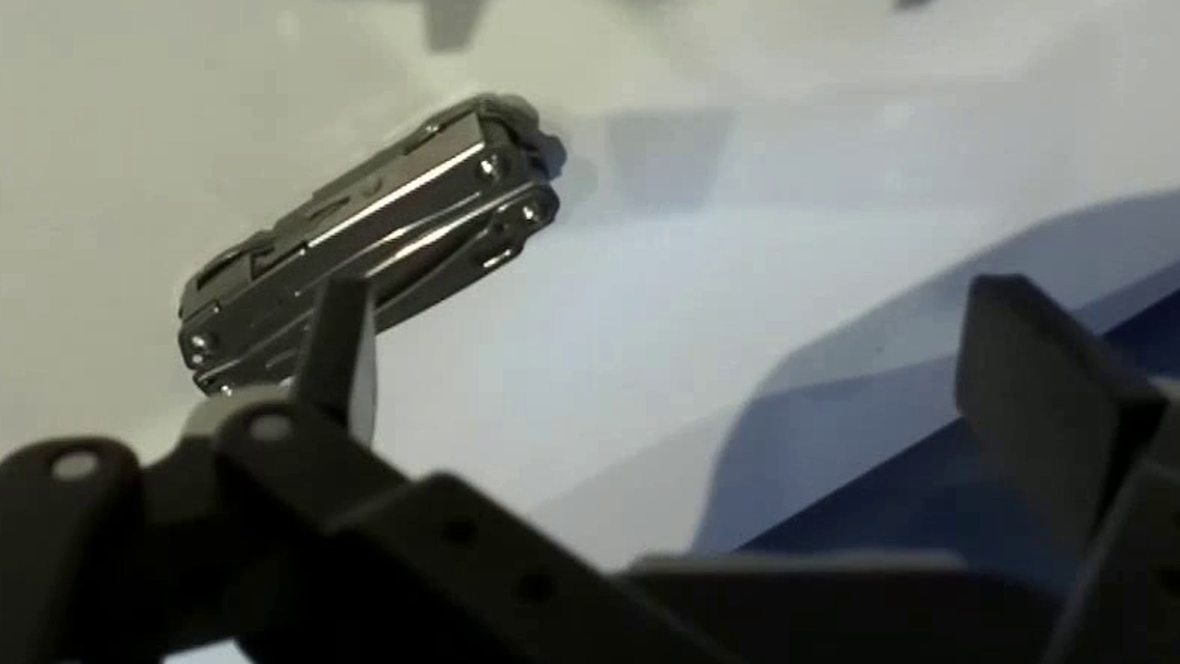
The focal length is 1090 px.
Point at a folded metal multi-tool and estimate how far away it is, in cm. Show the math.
Position in the image: (366, 242)
Opposite edges: (190, 370), (553, 135)
Size in the image = √((553 − 190)² + (370 − 135)²) = 432 px
Real size ≈ 9.7 cm
Depth = focal length × real size / size in the image = 1090 × 9.7 / 432 = 24.5 cm
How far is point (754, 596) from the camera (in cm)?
9.3
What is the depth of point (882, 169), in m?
0.27
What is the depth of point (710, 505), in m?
0.36
